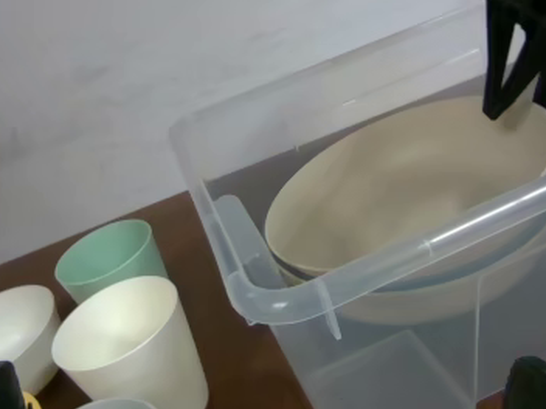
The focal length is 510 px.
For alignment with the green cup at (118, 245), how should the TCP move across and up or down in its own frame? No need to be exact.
12 cm to the left, 13 cm down
